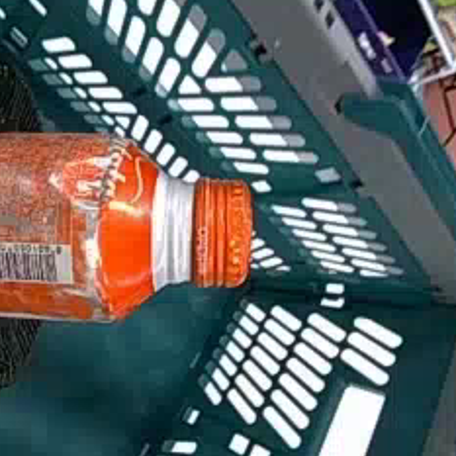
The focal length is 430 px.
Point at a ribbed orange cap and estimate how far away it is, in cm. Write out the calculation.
Position in the image: (222, 208)
Edges: (222, 181), (222, 286)
Size in the image = 286 - 181 = 105 px
Actual size ≈ 3.7 cm
Depth = focal length * actual size / size in the image = 430 * 3.7 / 105 = 15.2 cm
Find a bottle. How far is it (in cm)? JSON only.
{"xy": [20, 226], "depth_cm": 13.2}
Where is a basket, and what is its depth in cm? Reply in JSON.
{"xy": [343, 361], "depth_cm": 30.4}
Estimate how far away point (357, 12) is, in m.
1.351
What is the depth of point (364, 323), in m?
0.313
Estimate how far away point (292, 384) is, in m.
0.318
